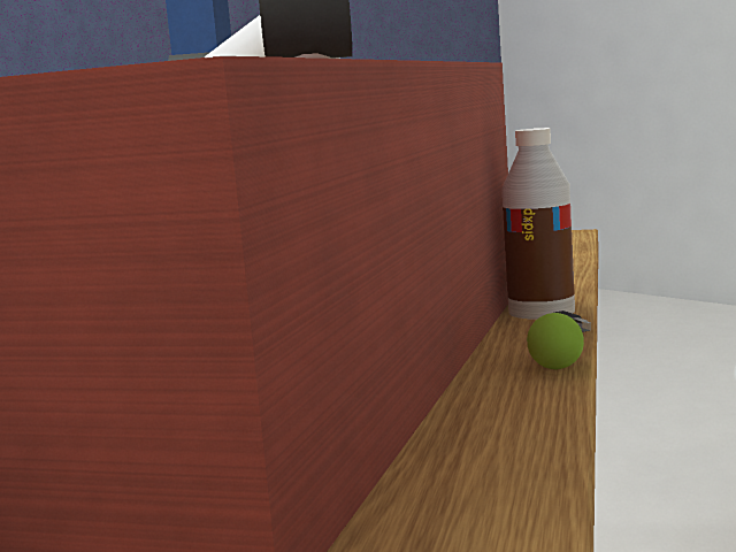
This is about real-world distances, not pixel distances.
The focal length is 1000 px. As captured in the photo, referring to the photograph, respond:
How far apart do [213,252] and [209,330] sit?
31 mm

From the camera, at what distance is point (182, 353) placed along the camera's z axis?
0.392 metres

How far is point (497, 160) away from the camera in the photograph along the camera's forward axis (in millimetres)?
889

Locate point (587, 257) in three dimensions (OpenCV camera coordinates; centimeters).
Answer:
(24.9, -2.2, 113.3)

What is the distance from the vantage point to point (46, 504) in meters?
0.426

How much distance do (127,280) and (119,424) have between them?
61mm

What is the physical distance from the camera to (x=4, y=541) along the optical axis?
43.7 cm

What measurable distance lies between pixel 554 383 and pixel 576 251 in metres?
0.525

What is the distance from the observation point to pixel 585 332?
0.800 m

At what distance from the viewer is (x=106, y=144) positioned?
1.259 feet

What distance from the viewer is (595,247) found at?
1.188 m

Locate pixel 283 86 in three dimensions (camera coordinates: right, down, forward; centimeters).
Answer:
(-3.5, -7.9, 41.7)

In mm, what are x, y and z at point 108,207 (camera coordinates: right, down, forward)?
(-100, -27, 389)

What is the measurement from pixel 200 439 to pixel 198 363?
1.23 inches

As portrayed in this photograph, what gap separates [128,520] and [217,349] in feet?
0.290

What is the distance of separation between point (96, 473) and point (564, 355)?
0.370 meters

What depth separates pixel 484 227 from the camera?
826 mm

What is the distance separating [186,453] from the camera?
1.314 feet
